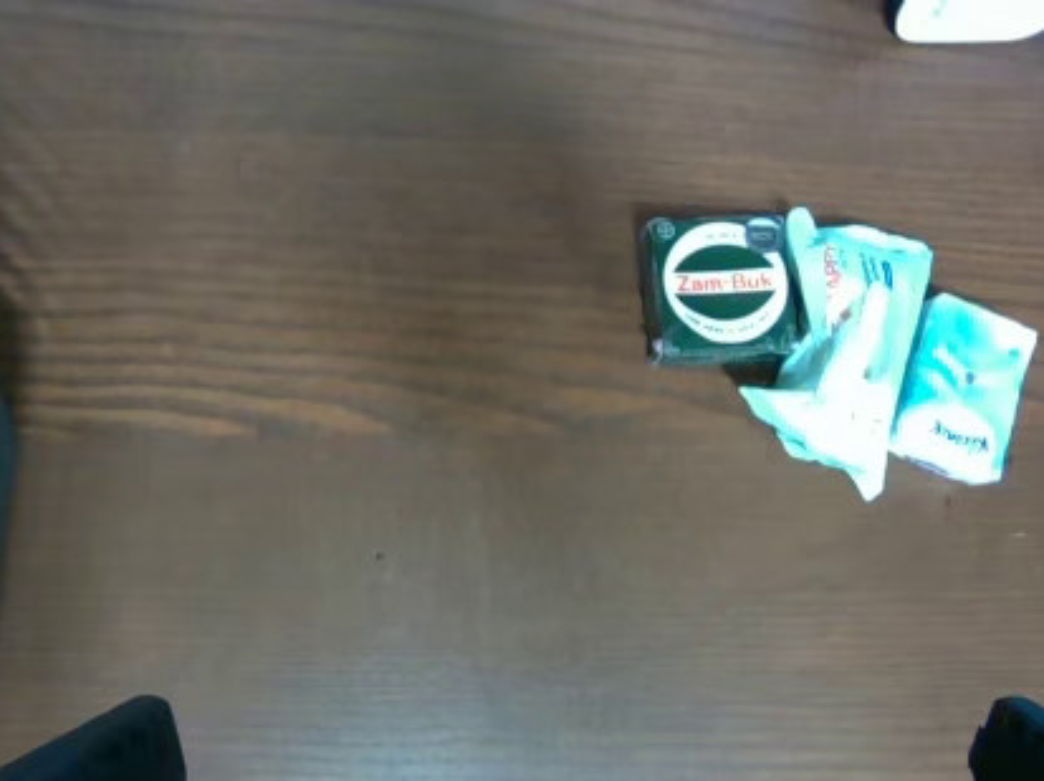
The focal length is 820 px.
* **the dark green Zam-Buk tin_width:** 6 centimetres
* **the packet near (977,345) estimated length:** 8 centimetres
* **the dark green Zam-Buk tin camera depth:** 36 centimetres
